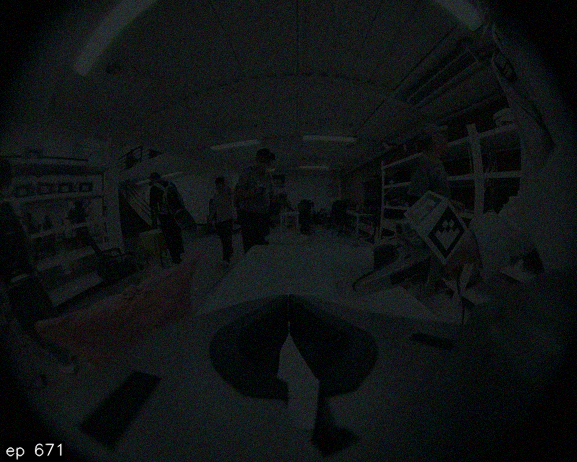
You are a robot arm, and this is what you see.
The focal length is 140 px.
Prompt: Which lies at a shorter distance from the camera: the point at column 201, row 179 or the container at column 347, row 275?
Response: container at column 347, row 275

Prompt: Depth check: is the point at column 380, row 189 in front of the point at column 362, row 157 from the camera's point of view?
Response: Yes

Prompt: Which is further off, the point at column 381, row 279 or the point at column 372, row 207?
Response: point at column 372, row 207

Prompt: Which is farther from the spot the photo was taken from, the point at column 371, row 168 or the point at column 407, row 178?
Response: point at column 371, row 168

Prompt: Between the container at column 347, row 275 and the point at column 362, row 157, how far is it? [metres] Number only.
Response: 5.83

